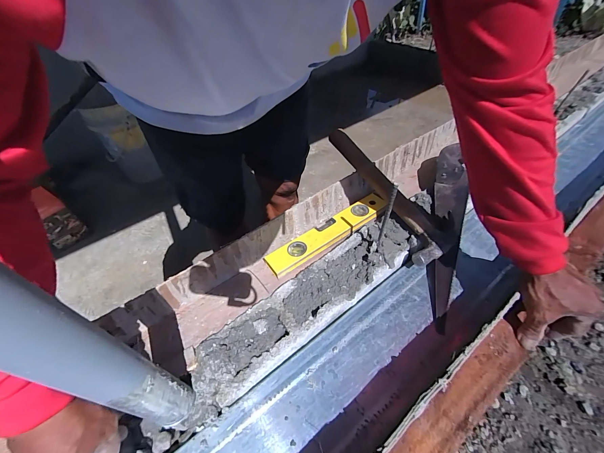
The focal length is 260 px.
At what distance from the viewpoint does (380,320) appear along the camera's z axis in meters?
0.429

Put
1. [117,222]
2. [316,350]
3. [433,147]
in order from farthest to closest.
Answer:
[117,222] > [433,147] > [316,350]

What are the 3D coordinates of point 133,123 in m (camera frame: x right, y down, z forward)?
(-0.784, -0.480, 1.227)

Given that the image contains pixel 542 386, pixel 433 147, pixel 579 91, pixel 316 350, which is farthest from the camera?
pixel 579 91

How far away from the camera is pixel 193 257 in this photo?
1.049 m

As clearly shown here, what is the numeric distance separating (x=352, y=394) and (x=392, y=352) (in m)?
0.083

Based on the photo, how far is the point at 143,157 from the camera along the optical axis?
4.180ft

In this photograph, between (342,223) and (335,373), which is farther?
(342,223)

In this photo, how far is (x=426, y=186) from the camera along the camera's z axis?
0.612 meters

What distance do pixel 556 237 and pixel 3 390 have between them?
0.556 metres

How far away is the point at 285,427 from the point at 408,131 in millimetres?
1639

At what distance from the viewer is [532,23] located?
0.224 m

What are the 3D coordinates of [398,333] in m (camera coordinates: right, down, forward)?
(0.151, 0.168, 0.413)

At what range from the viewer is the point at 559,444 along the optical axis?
1.496 feet

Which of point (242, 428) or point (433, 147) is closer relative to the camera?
point (242, 428)

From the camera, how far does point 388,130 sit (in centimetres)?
164.9

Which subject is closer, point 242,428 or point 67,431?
point 67,431

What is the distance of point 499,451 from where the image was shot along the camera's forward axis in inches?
18.31

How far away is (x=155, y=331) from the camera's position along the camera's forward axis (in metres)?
0.438

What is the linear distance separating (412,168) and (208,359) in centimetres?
63.7

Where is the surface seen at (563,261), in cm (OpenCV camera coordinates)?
(32.2, 4.3, 32.4)

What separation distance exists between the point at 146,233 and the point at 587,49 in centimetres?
204.0

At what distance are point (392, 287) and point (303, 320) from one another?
0.572 feet
